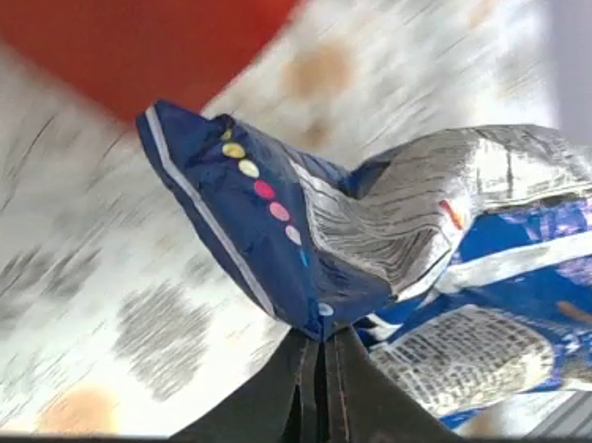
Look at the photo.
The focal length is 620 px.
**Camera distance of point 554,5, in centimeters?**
72.9 centimeters

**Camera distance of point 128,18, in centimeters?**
19.9 centimeters

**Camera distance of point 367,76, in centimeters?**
47.1 centimeters

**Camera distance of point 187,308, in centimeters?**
34.7 centimeters

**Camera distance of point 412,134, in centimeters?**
50.8 centimeters

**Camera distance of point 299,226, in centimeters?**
14.5 centimeters

